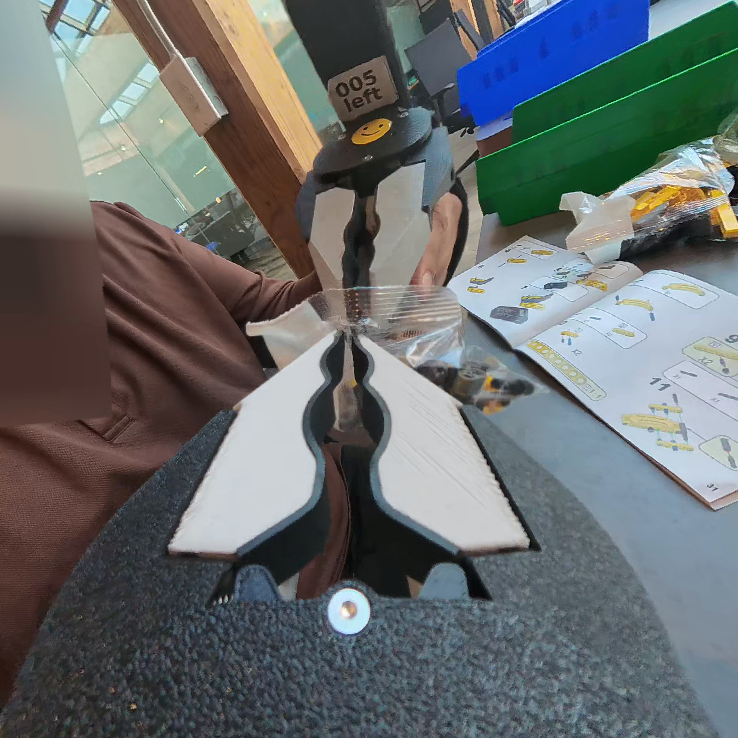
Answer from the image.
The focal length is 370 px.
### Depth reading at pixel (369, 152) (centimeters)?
21.7 centimetres

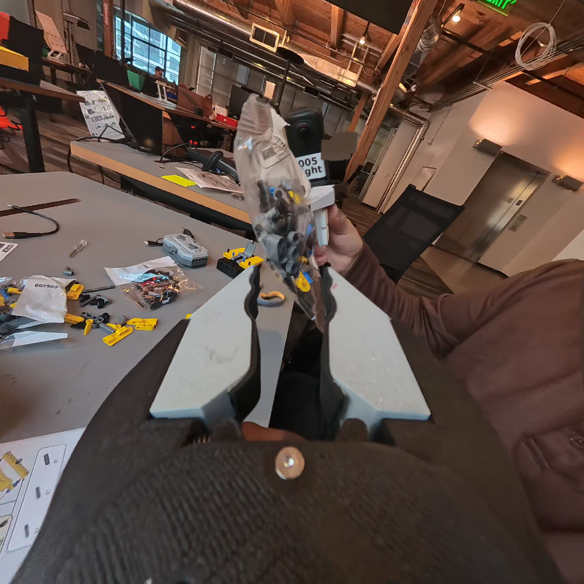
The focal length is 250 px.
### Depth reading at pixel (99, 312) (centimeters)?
36.0 centimetres

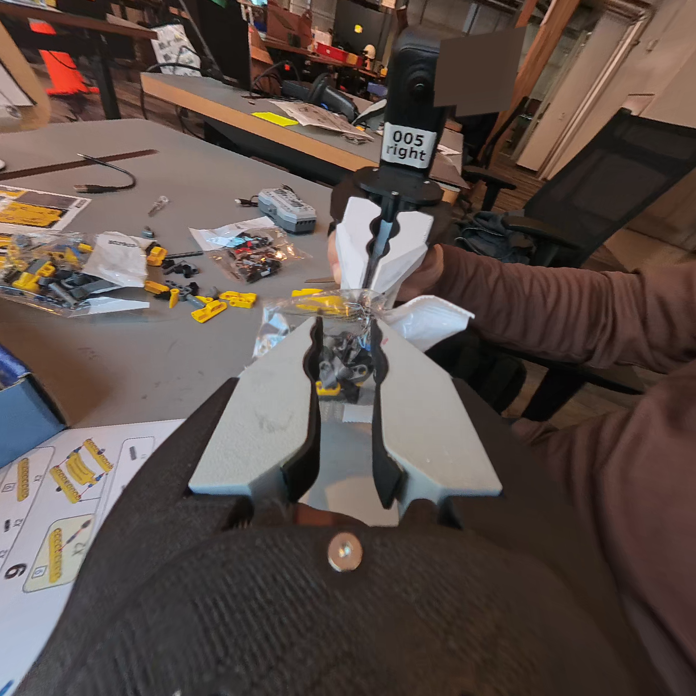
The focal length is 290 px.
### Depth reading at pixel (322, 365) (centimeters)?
15.3 centimetres

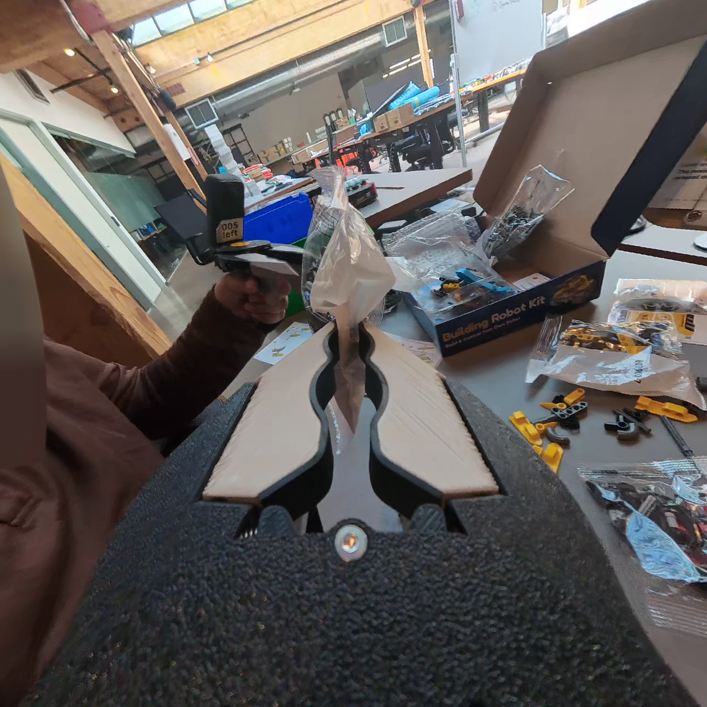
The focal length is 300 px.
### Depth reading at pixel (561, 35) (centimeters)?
331.5 centimetres

